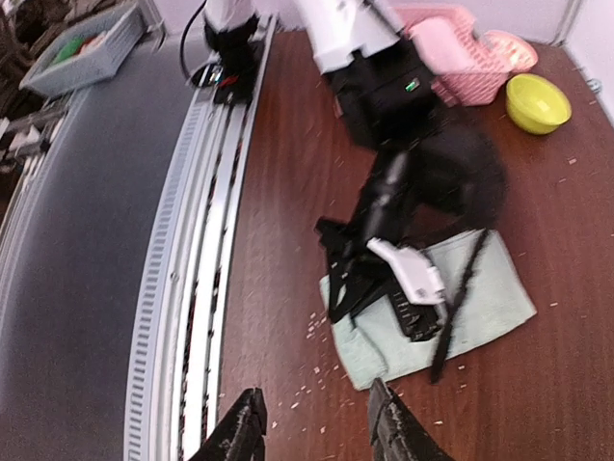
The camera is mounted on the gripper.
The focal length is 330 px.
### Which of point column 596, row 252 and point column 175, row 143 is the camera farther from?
Point column 175, row 143.

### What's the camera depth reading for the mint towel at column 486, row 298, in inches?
13.0 inches.

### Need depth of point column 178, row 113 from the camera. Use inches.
21.0 inches.

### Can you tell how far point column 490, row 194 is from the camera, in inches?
8.9 inches.

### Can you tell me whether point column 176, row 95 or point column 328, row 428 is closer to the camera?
Point column 328, row 428.

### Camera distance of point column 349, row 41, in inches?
8.3 inches.

